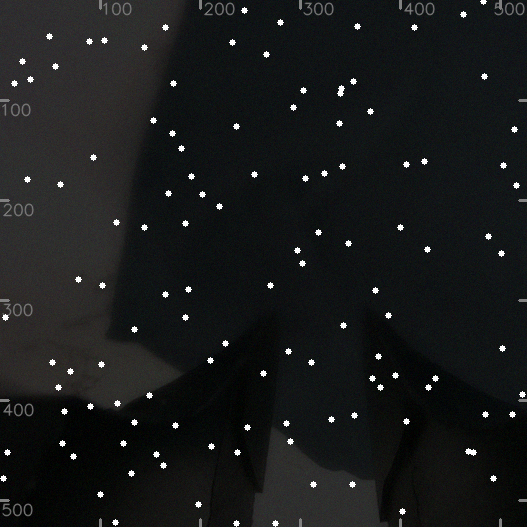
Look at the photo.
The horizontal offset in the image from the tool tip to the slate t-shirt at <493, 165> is 3.0 inches to the right.
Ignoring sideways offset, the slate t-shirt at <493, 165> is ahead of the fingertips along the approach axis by 2.9 inches.
